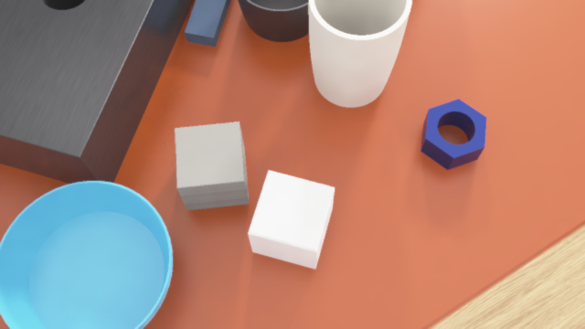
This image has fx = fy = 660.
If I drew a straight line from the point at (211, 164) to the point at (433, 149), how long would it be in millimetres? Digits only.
146
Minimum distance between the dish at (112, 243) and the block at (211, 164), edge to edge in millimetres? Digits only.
18
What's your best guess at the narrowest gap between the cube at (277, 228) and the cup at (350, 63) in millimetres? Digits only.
73
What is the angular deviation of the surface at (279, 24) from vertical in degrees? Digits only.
5
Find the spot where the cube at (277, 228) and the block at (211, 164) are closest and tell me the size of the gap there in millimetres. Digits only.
12
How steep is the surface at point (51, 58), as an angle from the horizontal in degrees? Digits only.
0
